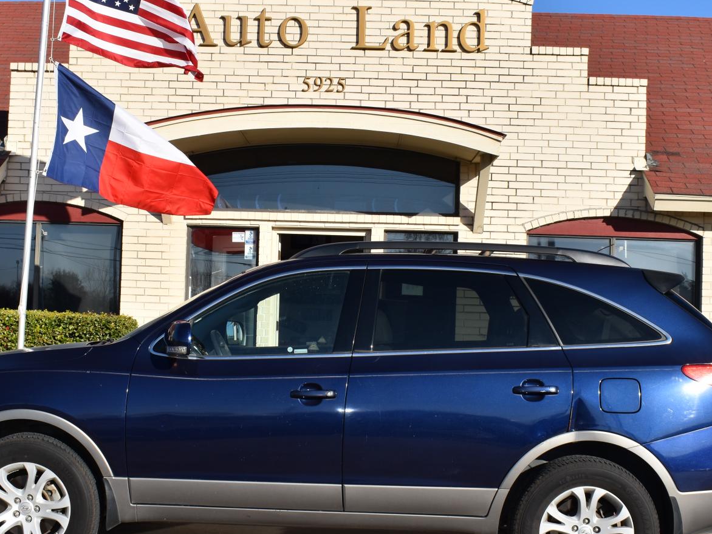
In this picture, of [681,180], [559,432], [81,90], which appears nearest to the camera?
[559,432]

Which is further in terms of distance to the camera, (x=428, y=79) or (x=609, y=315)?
(x=428, y=79)

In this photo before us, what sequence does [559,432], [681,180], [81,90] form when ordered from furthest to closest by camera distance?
[681,180]
[81,90]
[559,432]

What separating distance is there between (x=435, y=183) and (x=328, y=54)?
1816 millimetres

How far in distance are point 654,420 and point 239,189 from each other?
6776mm

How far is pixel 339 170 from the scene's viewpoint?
11357mm

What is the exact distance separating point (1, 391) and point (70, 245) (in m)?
5.72

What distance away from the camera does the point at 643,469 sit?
5529mm

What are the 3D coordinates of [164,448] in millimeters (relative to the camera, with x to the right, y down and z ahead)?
(-1044, 989, 5550)

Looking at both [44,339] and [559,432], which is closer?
[559,432]

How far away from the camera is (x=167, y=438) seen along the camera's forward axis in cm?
555

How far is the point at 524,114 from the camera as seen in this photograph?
36.9 ft

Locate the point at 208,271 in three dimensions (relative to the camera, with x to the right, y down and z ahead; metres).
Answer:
(-1.63, 0.05, 11.29)

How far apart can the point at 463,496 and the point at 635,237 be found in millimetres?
6397

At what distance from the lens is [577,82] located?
11265 mm

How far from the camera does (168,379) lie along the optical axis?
5.63 metres

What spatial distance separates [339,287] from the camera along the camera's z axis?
231 inches

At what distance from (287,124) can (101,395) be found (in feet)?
17.1

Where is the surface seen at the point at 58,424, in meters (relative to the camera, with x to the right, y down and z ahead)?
(-1.64, 0.87, 5.59)

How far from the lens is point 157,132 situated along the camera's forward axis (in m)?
10.0

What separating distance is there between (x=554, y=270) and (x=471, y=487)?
132cm

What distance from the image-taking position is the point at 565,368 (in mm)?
5539

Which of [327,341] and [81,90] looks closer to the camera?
[327,341]
